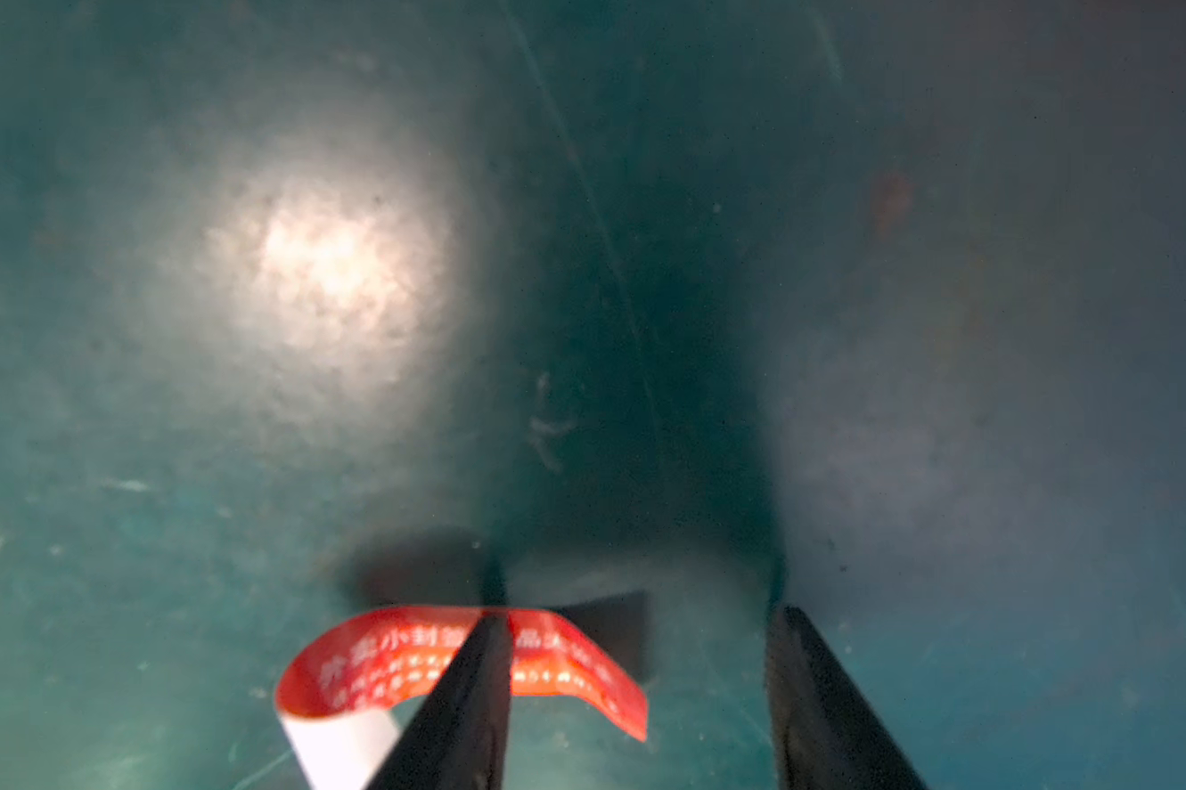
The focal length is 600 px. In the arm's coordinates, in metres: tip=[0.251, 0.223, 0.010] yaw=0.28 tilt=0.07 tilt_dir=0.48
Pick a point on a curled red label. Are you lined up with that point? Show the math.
Curled red label: at (380, 661)
Spot straight below the gripper: (630, 637)
Offset right in the picture ≈ -0.038 m
Offset up in the picture ≈ 0.005 m (measured in the arm's xy plane; from this camera angle, the point appears below the landing spot)
Picture right, in the arm's axes = (cos(yaw), sin(yaw)) = (cos(0.28), sin(0.28)) = (0.961, 0.276)
Picture up, in the arm's axes = (-sin(yaw), cos(yaw)) = (-0.276, 0.961)
Move = offset right * picture right + offset up * picture up = -0.038 * (0.961, 0.276) + 0.005 * (-0.276, 0.961) = (-0.038, -0.006) m
Goal = tip + move = (0.251, 0.223) + (-0.038, -0.006) = (0.213, 0.217) m
Length of the move = sqrt((-0.038)^2 + (-0.006)^2) = 0.038 m
Lined up (within 0.02 m)? 0.038 >= 0.02, so no
